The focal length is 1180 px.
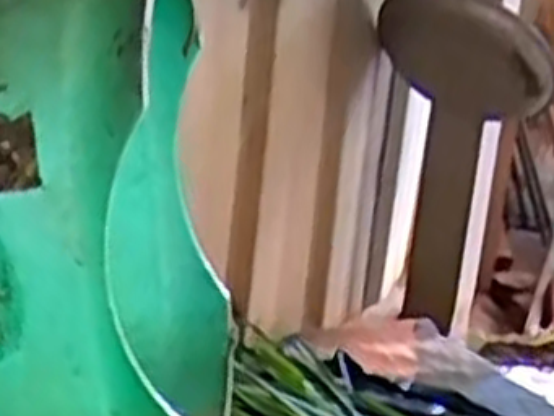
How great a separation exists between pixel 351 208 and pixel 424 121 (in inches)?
6.49

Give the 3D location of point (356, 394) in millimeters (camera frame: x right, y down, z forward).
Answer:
(76, 176, 1115)

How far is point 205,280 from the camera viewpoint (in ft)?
2.765

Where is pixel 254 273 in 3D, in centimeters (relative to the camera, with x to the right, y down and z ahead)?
(-2.7, 7.8, 138.9)

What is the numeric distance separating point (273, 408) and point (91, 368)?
283mm

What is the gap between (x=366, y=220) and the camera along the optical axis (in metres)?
1.697

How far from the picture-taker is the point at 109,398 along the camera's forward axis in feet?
2.164

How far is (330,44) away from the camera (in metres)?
1.449

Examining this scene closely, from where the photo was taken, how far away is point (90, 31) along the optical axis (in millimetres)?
628

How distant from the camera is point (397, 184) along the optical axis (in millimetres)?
1746

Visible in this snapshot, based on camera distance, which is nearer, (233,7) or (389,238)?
(233,7)

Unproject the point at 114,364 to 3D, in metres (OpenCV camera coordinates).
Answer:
(-0.089, 0.086, 0.645)

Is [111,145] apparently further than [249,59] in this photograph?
No

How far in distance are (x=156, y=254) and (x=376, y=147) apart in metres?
0.852

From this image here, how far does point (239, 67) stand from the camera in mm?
1258

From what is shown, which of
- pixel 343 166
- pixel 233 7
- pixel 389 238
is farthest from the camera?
pixel 389 238

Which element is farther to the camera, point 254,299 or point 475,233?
point 475,233

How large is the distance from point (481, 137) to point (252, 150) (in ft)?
1.371

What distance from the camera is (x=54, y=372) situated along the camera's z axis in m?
0.655

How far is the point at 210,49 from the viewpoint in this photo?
1.216 m

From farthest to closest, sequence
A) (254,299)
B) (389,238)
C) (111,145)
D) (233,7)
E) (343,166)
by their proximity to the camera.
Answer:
1. (389,238)
2. (343,166)
3. (254,299)
4. (233,7)
5. (111,145)

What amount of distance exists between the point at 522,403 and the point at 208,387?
0.387 meters
